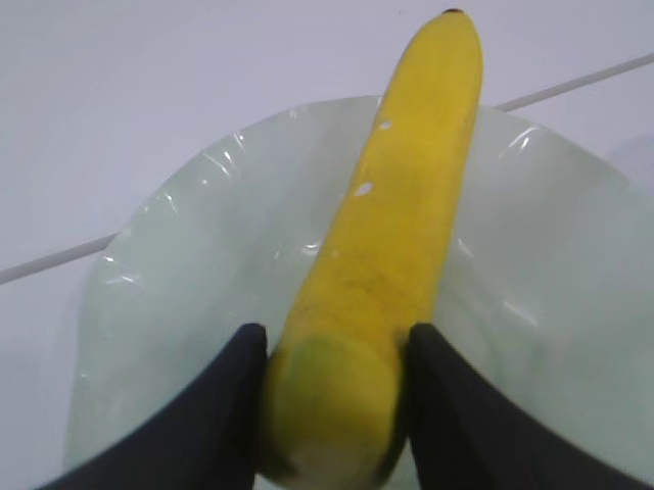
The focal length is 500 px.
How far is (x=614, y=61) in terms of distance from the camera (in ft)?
1.053

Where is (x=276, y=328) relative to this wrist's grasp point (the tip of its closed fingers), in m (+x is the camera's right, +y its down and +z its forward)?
(-0.025, 0.012, 0.101)

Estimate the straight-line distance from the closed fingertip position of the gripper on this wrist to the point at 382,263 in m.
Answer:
0.026

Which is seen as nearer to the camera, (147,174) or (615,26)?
(147,174)

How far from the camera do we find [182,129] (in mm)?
299

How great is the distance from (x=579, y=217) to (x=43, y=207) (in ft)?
0.859

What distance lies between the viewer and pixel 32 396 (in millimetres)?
213

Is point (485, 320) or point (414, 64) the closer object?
point (414, 64)

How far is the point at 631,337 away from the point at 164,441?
0.579 ft

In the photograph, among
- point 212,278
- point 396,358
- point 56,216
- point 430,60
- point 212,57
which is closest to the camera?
point 396,358

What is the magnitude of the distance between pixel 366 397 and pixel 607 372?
5.52 inches

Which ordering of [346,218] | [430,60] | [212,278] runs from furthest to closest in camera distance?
[212,278], [430,60], [346,218]

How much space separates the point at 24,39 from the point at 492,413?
1.306 feet

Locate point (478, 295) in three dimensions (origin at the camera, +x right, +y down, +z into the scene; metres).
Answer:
(0.069, 0.031, 0.230)

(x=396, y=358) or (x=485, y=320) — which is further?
(x=485, y=320)

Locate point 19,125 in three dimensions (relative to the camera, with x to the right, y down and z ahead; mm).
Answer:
(-185, -62, 306)

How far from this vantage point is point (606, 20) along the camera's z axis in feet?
1.133

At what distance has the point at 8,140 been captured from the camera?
29.9cm

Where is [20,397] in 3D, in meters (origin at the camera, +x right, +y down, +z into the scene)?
(-0.129, 0.071, 0.213)

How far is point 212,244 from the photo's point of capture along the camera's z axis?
8.34 inches

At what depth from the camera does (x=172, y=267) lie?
0.197 m

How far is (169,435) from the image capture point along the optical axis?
0.243 ft

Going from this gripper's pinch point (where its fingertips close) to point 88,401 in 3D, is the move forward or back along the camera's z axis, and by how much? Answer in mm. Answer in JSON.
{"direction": "forward", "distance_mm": 41}

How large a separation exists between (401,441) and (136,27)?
35.1 cm

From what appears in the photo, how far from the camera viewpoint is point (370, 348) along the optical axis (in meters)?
0.103

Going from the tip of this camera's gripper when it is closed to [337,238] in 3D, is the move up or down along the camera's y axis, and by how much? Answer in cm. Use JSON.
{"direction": "up", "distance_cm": 2.9}

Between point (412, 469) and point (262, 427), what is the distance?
112 millimetres
